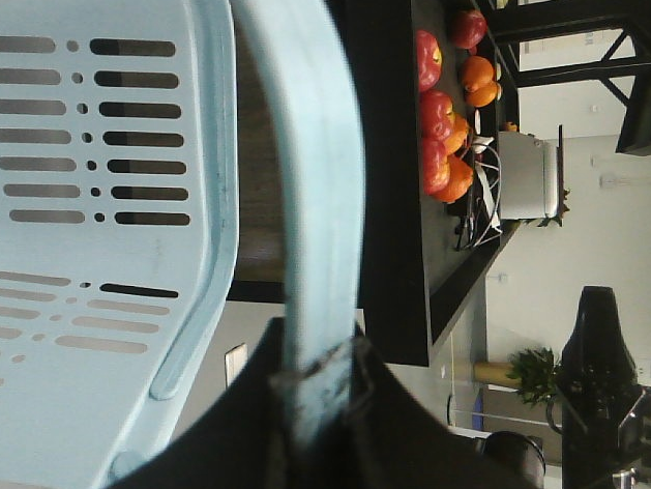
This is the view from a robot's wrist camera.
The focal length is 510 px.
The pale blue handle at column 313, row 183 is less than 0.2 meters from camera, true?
Yes
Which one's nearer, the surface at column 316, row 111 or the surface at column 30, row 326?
The surface at column 316, row 111
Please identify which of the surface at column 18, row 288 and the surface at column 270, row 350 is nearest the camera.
The surface at column 270, row 350
